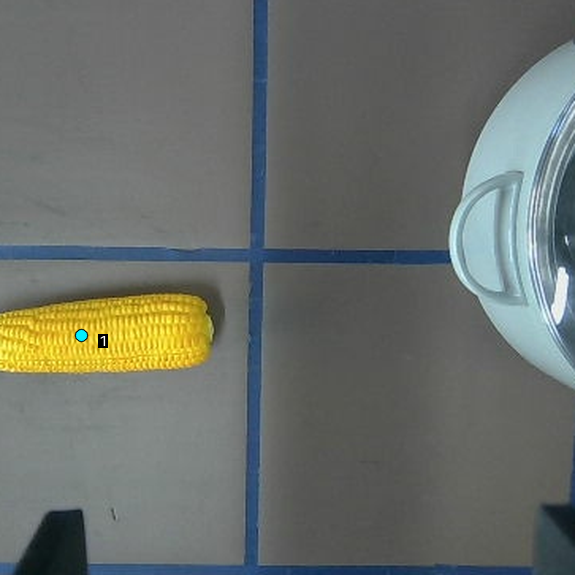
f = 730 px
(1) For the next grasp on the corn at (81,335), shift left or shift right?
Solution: left
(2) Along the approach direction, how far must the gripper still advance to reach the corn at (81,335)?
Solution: 0.319 m
